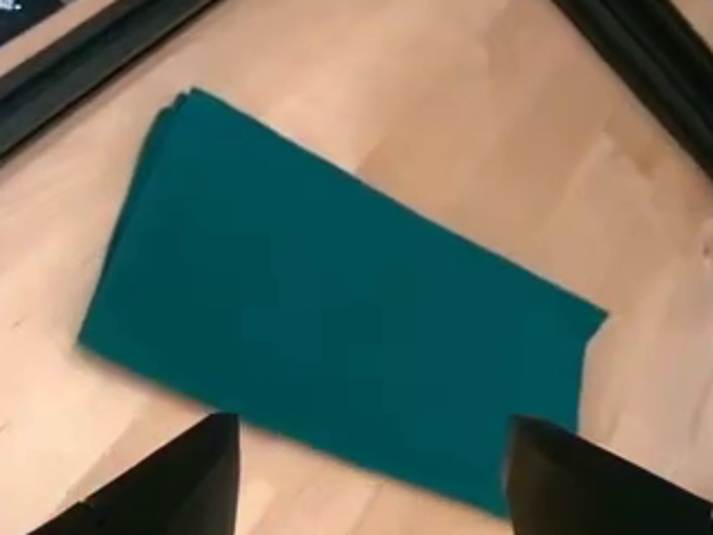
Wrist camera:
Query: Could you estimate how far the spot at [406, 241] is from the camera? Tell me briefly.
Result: Somewhere near 33.6 centimetres.
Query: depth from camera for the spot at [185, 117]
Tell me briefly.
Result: Roughly 29.3 centimetres from the viewpoint.
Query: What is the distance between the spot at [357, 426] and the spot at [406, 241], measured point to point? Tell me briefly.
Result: Just about 9.2 centimetres.
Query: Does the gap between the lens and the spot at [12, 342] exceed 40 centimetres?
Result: no
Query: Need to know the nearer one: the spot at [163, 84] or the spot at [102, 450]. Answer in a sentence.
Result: The spot at [102, 450] is nearer the lens.
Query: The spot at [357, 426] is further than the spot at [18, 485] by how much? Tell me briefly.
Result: Something like 7.3 centimetres.
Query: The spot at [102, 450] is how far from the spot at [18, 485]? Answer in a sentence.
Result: That's roughly 3.0 centimetres.
